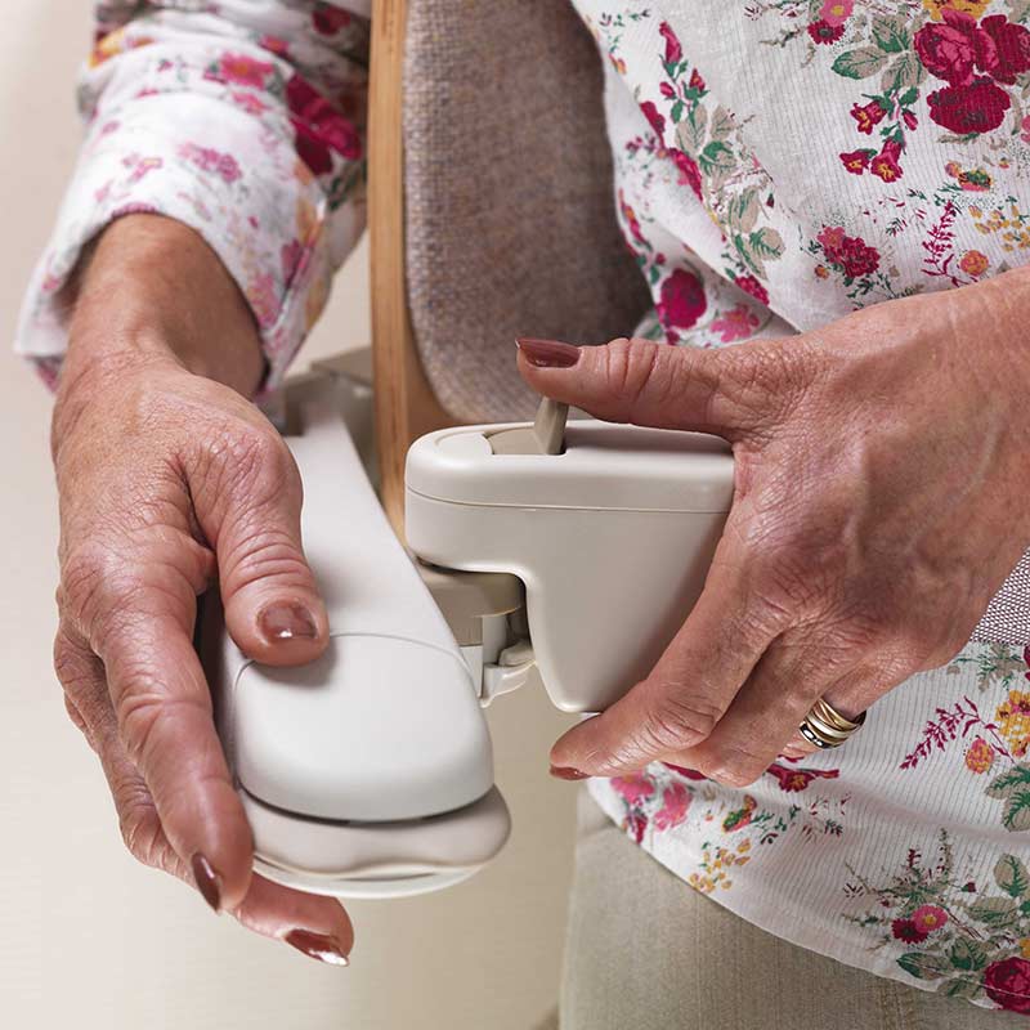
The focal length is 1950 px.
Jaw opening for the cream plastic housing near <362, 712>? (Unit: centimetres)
6.6 centimetres.
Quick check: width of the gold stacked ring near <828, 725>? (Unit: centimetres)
1.9 centimetres.
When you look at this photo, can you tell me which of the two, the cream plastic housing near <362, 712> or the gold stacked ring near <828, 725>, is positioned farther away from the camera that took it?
The gold stacked ring.
